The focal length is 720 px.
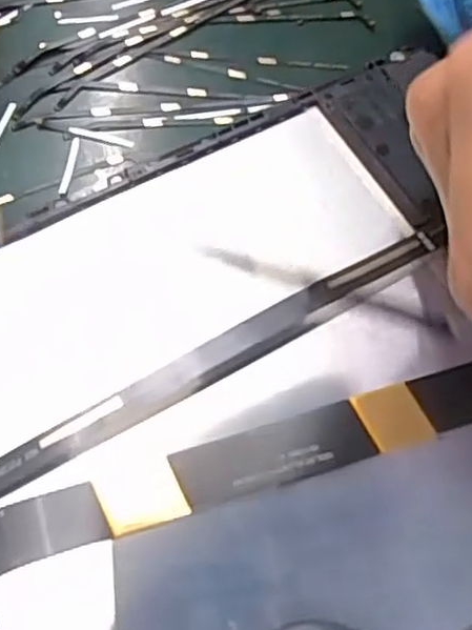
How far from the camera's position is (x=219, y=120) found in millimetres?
334

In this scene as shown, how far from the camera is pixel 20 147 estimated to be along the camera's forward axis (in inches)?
12.76

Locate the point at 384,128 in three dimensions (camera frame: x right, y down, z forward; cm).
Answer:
(4.5, -5.7, 21.7)

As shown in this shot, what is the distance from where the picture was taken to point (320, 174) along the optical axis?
218 mm

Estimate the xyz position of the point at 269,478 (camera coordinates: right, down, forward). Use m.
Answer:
(0.007, 0.036, 0.184)

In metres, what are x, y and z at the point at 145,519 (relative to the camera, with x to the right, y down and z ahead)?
(-0.021, 0.044, 0.178)

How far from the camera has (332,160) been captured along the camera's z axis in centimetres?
21.9

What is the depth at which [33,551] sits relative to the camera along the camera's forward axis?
17.3 centimetres

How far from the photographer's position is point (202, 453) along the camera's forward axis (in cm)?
18.4

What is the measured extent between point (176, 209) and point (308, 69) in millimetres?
173

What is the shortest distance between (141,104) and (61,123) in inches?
1.56

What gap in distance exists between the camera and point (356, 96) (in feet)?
0.73

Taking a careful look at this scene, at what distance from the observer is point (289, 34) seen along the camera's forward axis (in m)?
0.36

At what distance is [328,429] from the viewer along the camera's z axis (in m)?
0.19

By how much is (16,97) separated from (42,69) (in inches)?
0.82
